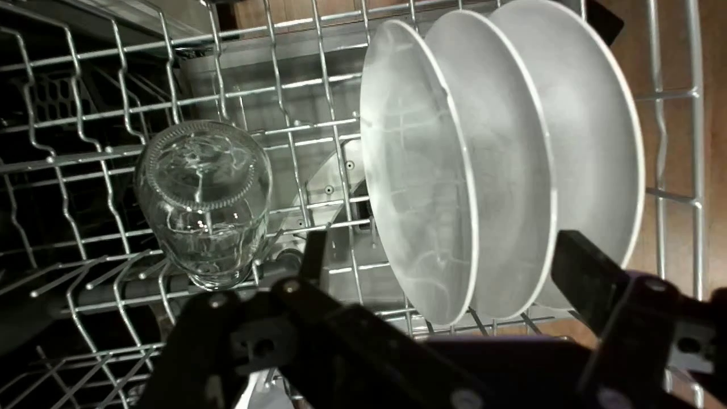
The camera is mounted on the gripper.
Question: How far does the camera sit from point (x=128, y=19)? Round it. Answer in a sentence.
Answer: It's roughly 22 inches from the lens.

Question: I'd like to know the distance between point (x=84, y=343) and point (x=494, y=129). Round it. Tell me briefly.
Answer: Roughly 16 inches in a straight line.

Question: For this image, determine the depth of point (x=677, y=378). Round it. Tell me briefly.
Answer: Around 10 inches.

Question: Of point (x=33, y=95) and point (x=517, y=233), which has the smaller depth? Answer in a sentence.
Answer: Point (x=517, y=233) is in front.

